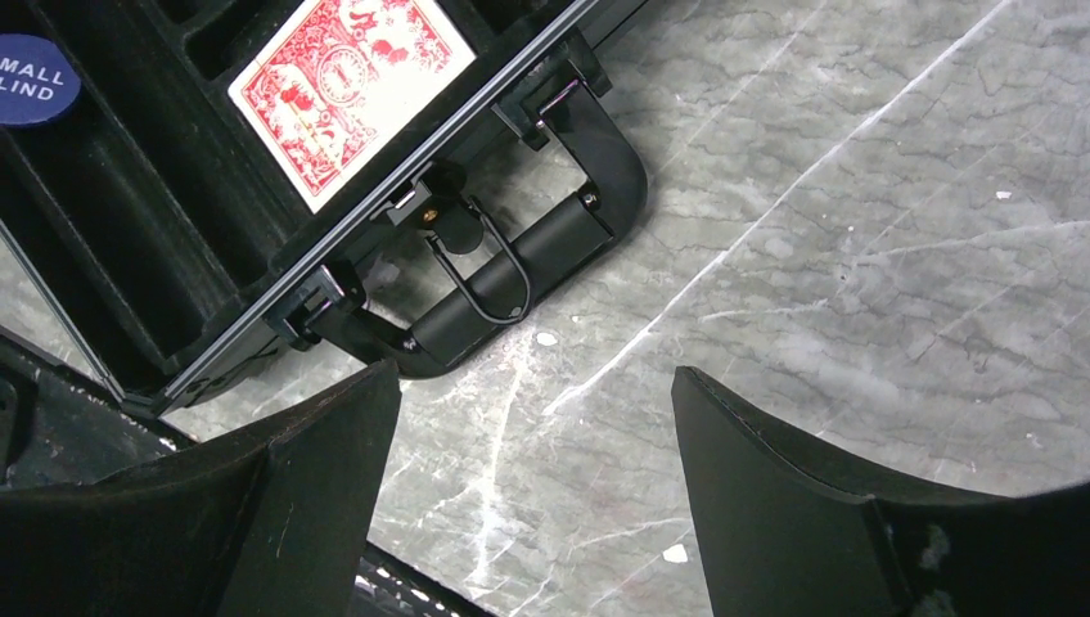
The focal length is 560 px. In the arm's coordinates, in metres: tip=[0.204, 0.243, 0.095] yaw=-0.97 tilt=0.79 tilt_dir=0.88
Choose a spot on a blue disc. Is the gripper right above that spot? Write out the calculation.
Blue disc: pixel (39, 82)
Going straight down, the gripper lands at: (599, 327)
Offset right in the picture ≈ -0.255 m
Offset up in the picture ≈ 0.109 m
Picture right, in the arm's axes = (cos(yaw), sin(yaw)) = (cos(-0.97), sin(-0.97)) = (0.565, -0.825)
Picture up, in the arm's axes = (-sin(yaw), cos(yaw)) = (0.825, 0.565)
Move = offset right × picture right + offset up × picture up = -0.255 × (0.565, -0.825) + 0.109 × (0.825, 0.565) = (-0.054, 0.272) m
Target = tip + move = (0.204, 0.243) + (-0.054, 0.272) = (0.150, 0.515) m
Length of the move = √((-0.054)² + 0.272²) = 0.277 m
Lined up (within 0.02 m)? 0.277 ≥ 0.02, so no
